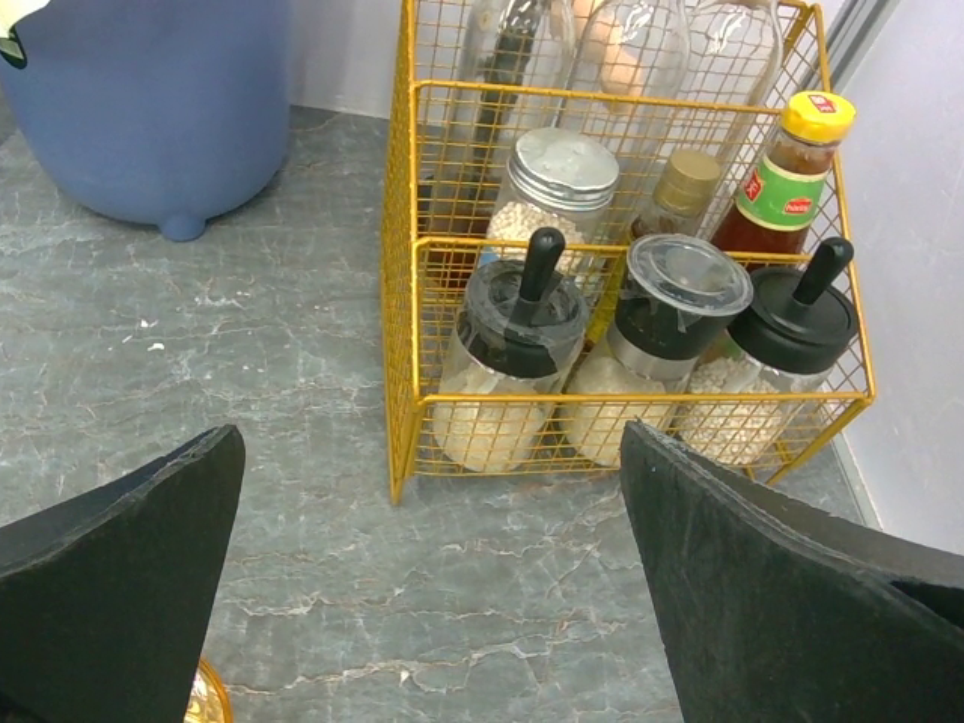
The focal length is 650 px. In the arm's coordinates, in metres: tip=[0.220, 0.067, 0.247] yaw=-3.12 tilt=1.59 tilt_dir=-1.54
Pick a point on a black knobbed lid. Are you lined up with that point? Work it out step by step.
Black knobbed lid: at (524, 317)
Where the gripper would land if lowered straight down: (376, 701)
Gap right in the image ≈ 0.056 m
Gap up in the image ≈ 0.134 m
Image right, in the arm's axes = (cos(yaw), sin(yaw)) = (cos(-3.12), sin(-3.12)) = (-1.000, -0.022)
Image up, in the arm's axes = (-sin(yaw), cos(yaw)) = (0.022, -1.000)
Move = gap right * image right + gap up * image up = 0.056 * (-1.000, -0.022) + 0.134 * (0.022, -1.000) = (-0.053, -0.135) m
Goal = tip + move = (0.220, 0.067) + (-0.053, -0.135) = (0.167, -0.068) m
Distance to move = sqrt((-0.053)^2 + (-0.135)^2) = 0.145 m
Lined up (within 0.02 m)? 0.145 >= 0.02, so no
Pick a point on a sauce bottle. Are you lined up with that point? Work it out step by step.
Sauce bottle: at (764, 226)
Where the gripper would land if lowered straight down: (376, 701)
Gap right in the image ≈ 0.199 m
Gap up in the image ≈ 0.212 m
Image right, in the arm's axes = (cos(yaw), sin(yaw)) = (cos(-3.12), sin(-3.12)) = (-1.000, -0.022)
Image up, in the arm's axes = (-sin(yaw), cos(yaw)) = (0.022, -1.000)
Move = gap right * image right + gap up * image up = 0.199 * (-1.000, -0.022) + 0.212 * (0.022, -1.000) = (-0.194, -0.216) m
Goal = tip + move = (0.220, 0.067) + (-0.194, -0.216) = (0.026, -0.149) m
Distance to move = sqrt((-0.194)^2 + (-0.216)^2) = 0.290 m
Lined up (within 0.02 m)? 0.290 >= 0.02, so no
